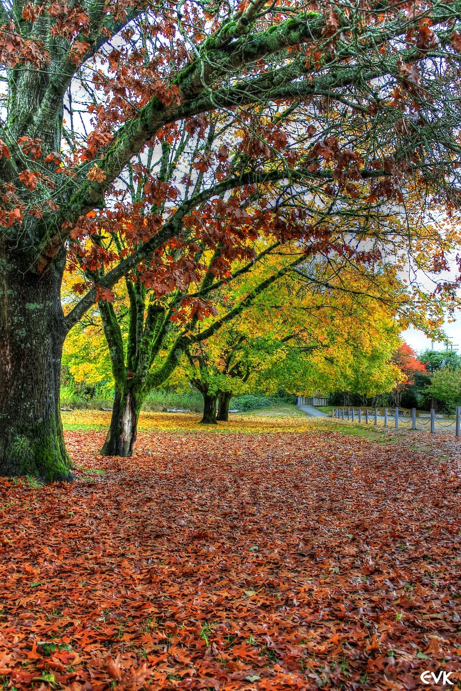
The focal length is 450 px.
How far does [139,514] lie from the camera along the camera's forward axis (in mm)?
6340

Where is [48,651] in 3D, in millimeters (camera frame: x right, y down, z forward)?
(-1166, 1961, 2893)

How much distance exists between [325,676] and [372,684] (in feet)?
0.86

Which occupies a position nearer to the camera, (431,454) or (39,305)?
(39,305)

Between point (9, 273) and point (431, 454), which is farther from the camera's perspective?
point (431, 454)

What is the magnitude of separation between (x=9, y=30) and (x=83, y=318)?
11.1m

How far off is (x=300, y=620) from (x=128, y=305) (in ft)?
45.3

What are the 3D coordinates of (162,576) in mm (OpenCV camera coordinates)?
(-621, 2129, 4152)

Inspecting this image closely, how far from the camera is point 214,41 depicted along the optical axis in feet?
16.2

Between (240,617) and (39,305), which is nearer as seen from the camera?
(240,617)

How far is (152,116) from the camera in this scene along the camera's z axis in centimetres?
546

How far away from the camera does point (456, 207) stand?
19.9ft

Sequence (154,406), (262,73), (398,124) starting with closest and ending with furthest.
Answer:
(398,124) < (262,73) < (154,406)

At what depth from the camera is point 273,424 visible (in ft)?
95.3

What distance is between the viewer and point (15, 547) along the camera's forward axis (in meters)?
4.73

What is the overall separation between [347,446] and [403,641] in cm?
1338

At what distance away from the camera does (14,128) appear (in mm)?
7250

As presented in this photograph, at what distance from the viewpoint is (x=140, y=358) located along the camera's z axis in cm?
1164

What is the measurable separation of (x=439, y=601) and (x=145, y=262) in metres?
5.93

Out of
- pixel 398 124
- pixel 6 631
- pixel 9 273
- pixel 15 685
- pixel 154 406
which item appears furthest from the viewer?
pixel 154 406

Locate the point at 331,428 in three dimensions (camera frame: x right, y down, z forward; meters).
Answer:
(5.62, 4.64, 25.25)

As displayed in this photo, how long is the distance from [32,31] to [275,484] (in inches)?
344

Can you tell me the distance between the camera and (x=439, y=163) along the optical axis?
5.47m
